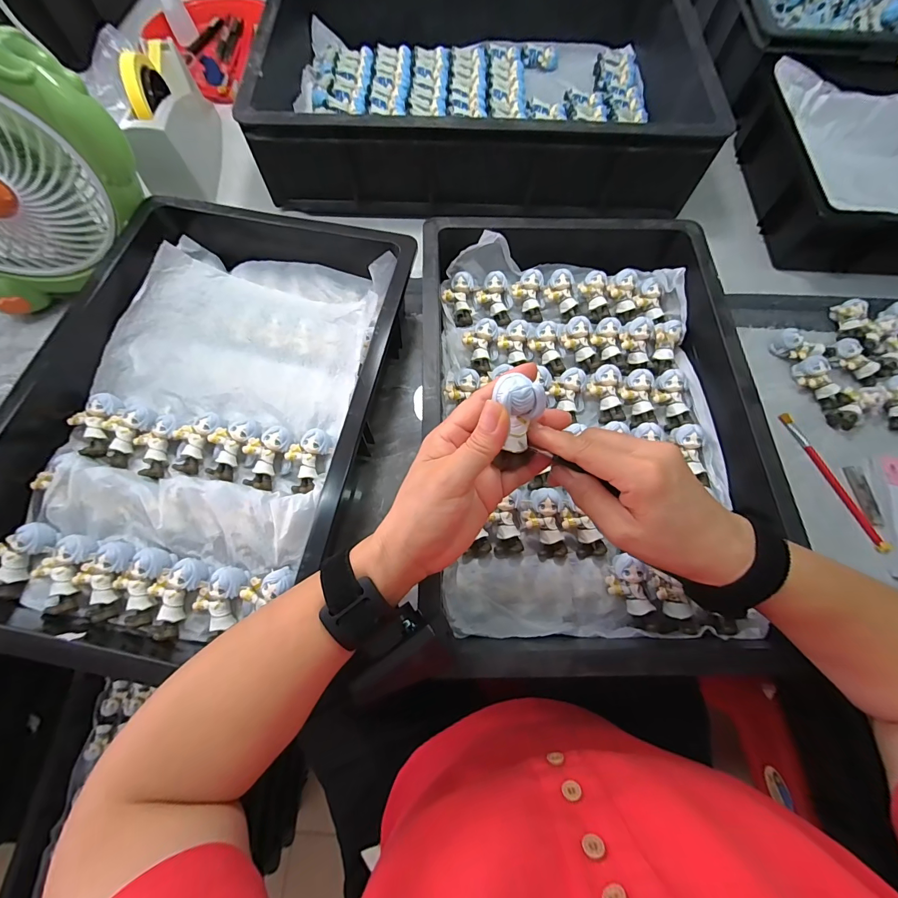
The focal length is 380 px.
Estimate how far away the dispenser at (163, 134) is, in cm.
52.2
